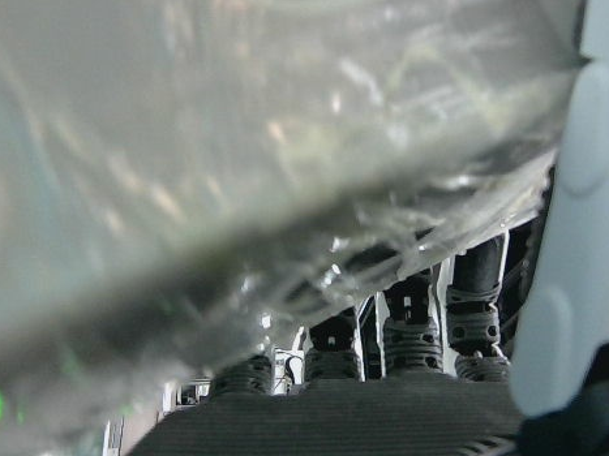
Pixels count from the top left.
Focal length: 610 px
depth of the spot at (556, 87): 19.0 cm
distance from the spot at (553, 133) to the spot at (565, 143): 6.7 cm
distance the spot at (571, 154) to the spot at (395, 418): 7.8 cm
depth at the spot at (541, 50): 19.6 cm
farther item, the spot at (532, 327) vs the spot at (553, 133): the spot at (553, 133)
distant one of the spot at (395, 418), the spot at (565, 143): the spot at (395, 418)
